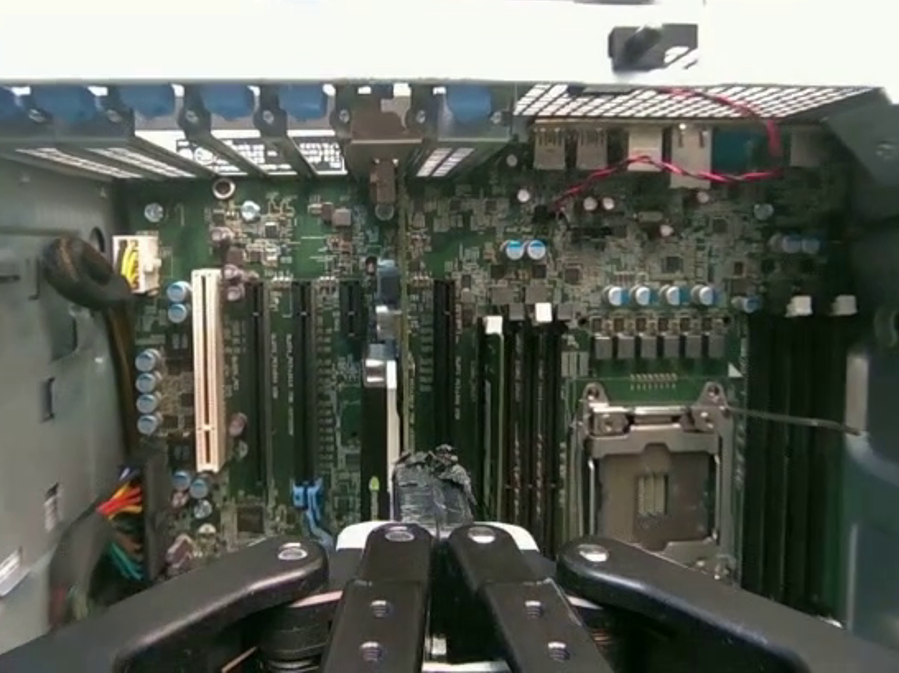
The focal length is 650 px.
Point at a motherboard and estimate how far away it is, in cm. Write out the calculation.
Position in the image: (535, 315)
Endpoints: (138, 347), (750, 352)
Size in pixels = √((750 − 138)² + (352 − 347)²) = 612 px
True size ≈ 27.4 cm
Depth = focal length × true size / size in pixels = 650 × 27.4 / 612 = 29.1 cm
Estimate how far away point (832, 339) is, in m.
0.290
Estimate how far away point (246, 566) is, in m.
0.096
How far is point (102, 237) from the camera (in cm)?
27.0
